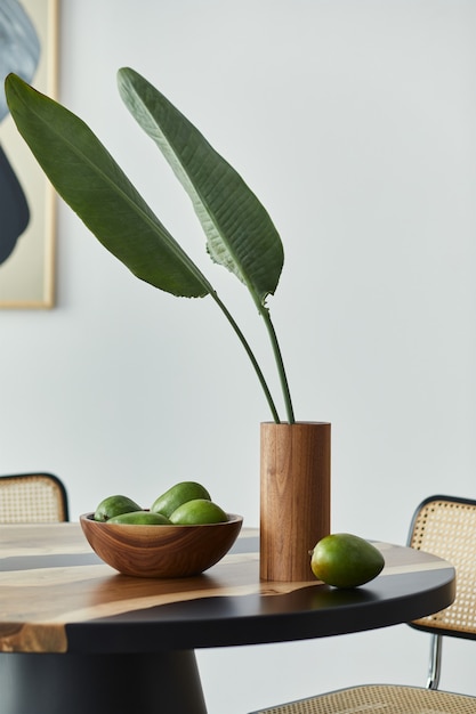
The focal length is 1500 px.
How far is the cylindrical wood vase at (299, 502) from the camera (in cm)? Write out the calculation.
Opposite edges: (295, 422), (295, 582)
Real span ≈ 26.3 cm
Span in pixels = 582 - 422 = 160 px
Distance = focal length · real span / span in pixels = 1500 · 26.3 / 160 = 246.6 cm
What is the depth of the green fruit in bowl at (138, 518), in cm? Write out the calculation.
Opposite edges: (107, 520), (170, 522)
Real span ≈ 10.1 cm
Span in pixels = √((170 - 107)² + (522 - 520)²) = 63 px
Distance = focal length · real span / span in pixels = 1500 · 10.1 / 63 = 240.5 cm
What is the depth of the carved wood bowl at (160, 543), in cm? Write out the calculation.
Opposite edges: (82, 531), (240, 531)
Real span ≈ 25.4 cm
Span in pixels = 240 - 82 = 158 px
Distance = focal length · real span / span in pixels = 1500 · 25.4 / 158 = 241.1 cm
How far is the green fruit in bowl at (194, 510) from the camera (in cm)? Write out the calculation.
Opposite edges: (169, 517), (227, 517)
Real span ≈ 9.3 cm
Span in pixels = 227 - 169 = 58 px
Distance = focal length · real span / span in pixels = 1500 · 9.3 / 58 = 240.5 cm
